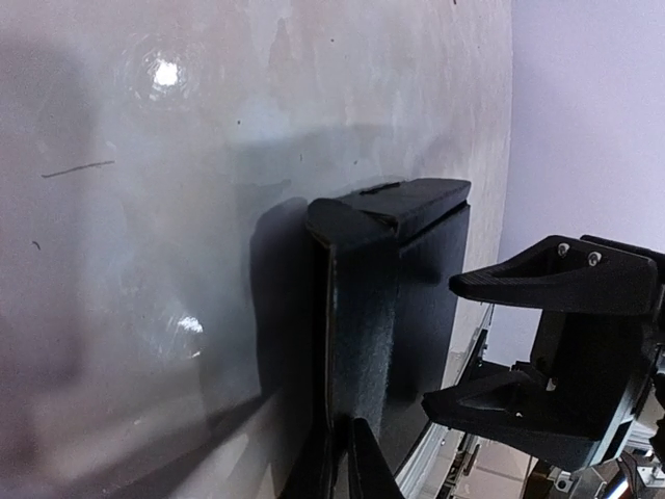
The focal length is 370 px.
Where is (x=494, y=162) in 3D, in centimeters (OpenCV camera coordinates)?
(18.2, -10.0, 38.3)

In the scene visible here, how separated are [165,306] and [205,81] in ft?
0.15

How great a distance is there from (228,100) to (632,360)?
0.544ft

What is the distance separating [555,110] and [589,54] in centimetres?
12.3

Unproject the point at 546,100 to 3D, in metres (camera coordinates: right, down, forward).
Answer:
(0.357, -0.252, 0.511)

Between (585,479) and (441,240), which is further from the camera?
(585,479)

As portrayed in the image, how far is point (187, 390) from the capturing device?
75mm

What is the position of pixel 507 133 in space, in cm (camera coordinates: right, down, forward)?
(25.0, -16.8, 47.0)

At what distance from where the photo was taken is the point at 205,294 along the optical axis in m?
0.08

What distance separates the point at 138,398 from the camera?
63 millimetres

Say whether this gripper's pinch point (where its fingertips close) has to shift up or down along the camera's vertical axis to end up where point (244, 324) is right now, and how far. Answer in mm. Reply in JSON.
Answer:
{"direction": "up", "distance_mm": 32}

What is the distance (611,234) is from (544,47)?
0.34 meters

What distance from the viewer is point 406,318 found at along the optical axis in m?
0.11

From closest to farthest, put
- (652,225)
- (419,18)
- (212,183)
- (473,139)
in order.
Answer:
1. (212,183)
2. (419,18)
3. (473,139)
4. (652,225)

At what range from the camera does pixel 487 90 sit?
0.30 meters

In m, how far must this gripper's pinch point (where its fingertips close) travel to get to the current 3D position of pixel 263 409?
0.02

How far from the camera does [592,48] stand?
0.44 metres

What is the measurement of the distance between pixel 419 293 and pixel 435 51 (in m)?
0.13

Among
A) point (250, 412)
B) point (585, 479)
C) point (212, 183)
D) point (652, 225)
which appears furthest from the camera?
point (585, 479)

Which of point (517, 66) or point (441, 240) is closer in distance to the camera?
point (441, 240)

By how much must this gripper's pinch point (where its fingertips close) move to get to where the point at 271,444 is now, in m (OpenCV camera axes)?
(-0.022, 0.013, 0.014)

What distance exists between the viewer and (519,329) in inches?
28.17

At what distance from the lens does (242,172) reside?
7.8 centimetres

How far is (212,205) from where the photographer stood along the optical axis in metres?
0.07

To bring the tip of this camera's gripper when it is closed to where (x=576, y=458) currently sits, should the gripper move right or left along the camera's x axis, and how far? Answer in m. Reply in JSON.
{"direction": "right", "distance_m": 0.101}

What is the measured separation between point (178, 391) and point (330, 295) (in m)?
0.04
